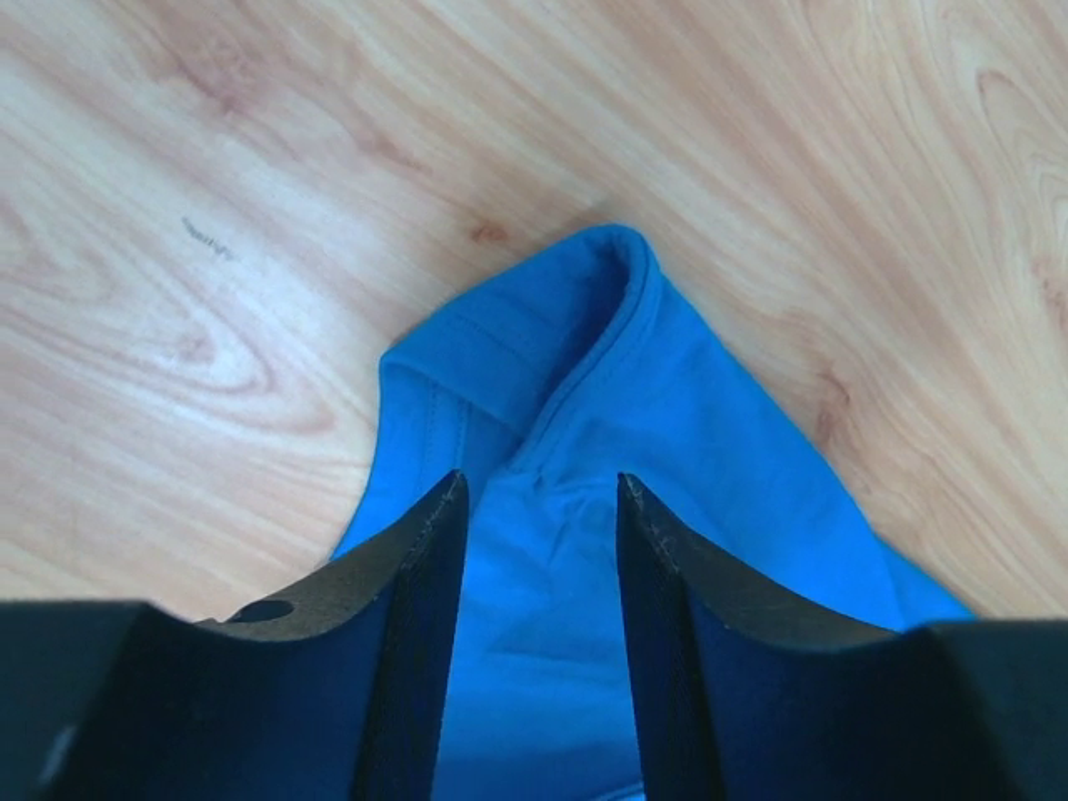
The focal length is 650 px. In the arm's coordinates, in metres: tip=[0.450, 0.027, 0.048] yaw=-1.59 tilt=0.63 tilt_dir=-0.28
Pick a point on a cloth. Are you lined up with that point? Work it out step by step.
Cloth: pixel (573, 374)
Where the gripper would land if lowered straight down: (521, 455)
Gap right in the image ≈ 0.014 m
Gap up in the image ≈ 0.022 m
Image right, in the arm's axes = (cos(yaw), sin(yaw)) = (cos(-1.59), sin(-1.59)) = (-0.019, -1.000)
Image up, in the arm's axes = (-sin(yaw), cos(yaw)) = (1.000, -0.019)
Move = gap right × image right + gap up × image up = 0.014 × (-0.019, -1.000) + 0.022 × (1.000, -0.019) = (0.022, -0.014) m
Target = tip + move = (0.450, 0.027) + (0.022, -0.014) = (0.472, 0.013) m
Length of the move = √(0.022² + (-0.014)²) = 0.026 m
Lined up (within 0.02 m)? 0.026 ≥ 0.02, so no
